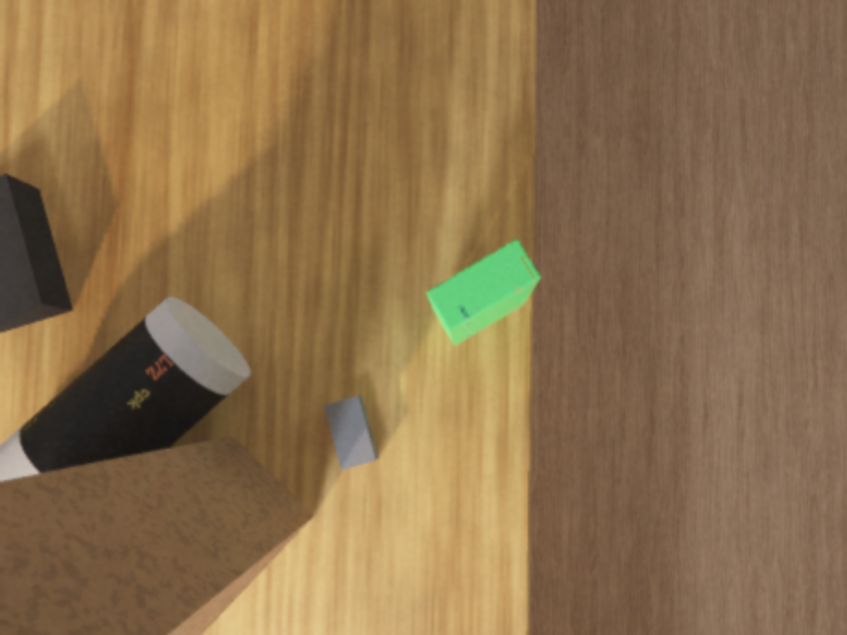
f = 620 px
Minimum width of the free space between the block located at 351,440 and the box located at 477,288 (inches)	2.6
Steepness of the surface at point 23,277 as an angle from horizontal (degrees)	20
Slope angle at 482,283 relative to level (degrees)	0
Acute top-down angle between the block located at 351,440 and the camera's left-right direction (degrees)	74
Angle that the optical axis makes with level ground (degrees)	82
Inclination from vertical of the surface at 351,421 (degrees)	90
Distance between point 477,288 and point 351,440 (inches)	5.4
